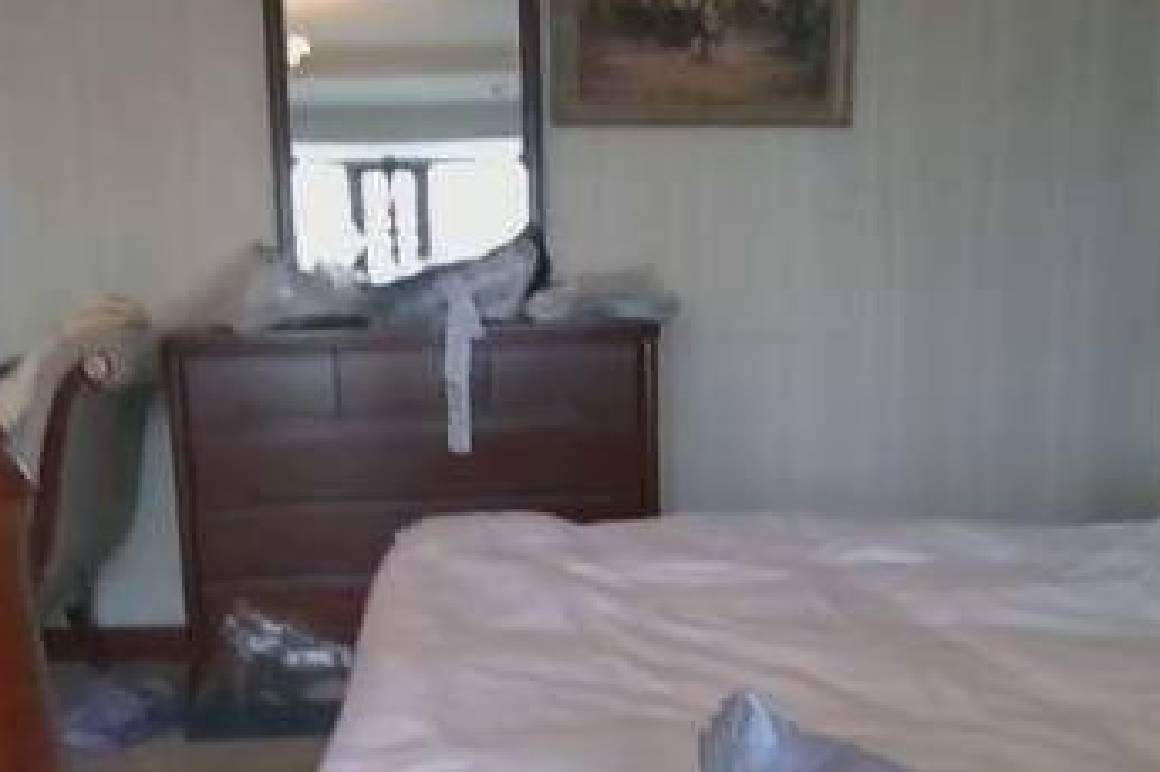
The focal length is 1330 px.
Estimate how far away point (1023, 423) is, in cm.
379.0
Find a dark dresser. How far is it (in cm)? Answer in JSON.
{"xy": [308, 439], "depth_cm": 317.5}
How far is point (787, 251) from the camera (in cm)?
366.2
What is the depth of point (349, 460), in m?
3.191
